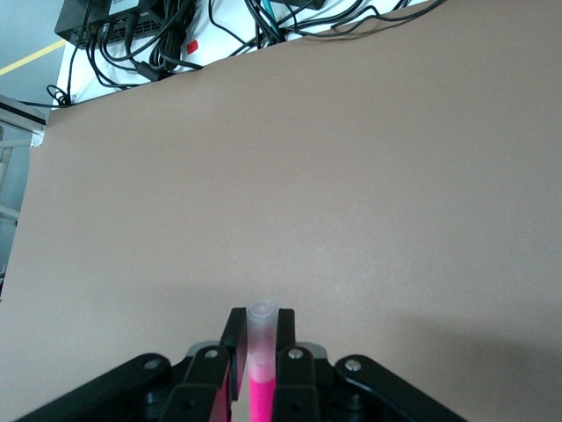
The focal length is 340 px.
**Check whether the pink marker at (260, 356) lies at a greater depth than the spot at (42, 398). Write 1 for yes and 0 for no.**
0

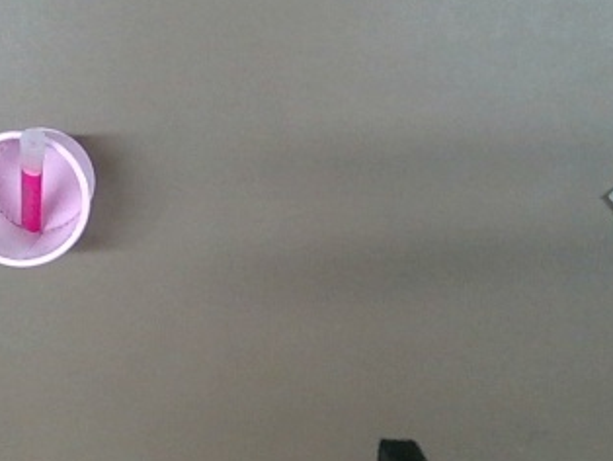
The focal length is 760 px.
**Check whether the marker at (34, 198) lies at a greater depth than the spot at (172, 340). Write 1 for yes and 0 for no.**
0

